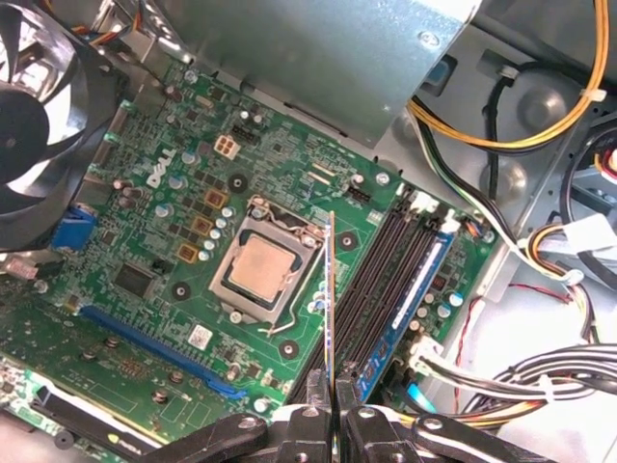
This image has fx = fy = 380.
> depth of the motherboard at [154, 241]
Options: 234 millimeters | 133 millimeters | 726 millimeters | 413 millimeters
234 millimeters
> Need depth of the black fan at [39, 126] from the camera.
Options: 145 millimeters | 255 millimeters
145 millimeters
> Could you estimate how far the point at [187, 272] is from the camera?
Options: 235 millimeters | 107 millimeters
235 millimeters
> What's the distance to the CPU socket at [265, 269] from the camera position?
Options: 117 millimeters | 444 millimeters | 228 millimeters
228 millimeters
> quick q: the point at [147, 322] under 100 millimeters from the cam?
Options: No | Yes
No
